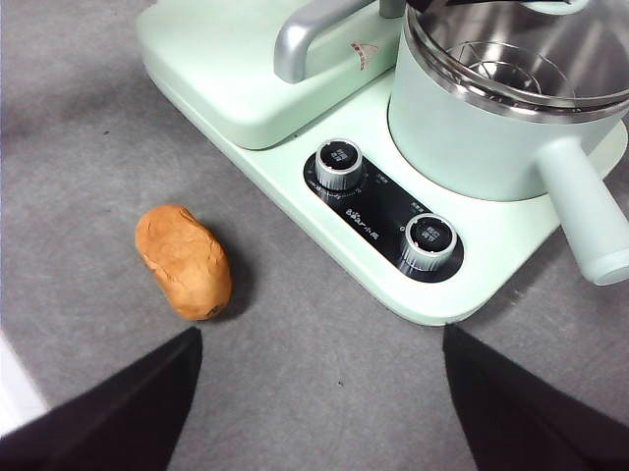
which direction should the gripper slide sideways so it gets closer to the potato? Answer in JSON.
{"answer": "left"}
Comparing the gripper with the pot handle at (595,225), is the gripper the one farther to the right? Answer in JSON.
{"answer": false}
